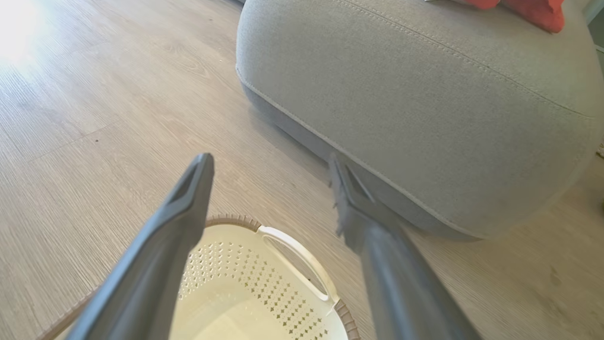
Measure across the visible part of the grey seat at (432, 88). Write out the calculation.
Real size ≈ 54.2 cm
Edges: (244, 8), (591, 156)
Size in the image = √((591 - 244)² + (156 - 8)²) = 377 px
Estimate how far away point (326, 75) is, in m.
0.474
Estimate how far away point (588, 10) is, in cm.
116.6
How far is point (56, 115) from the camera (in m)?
0.606
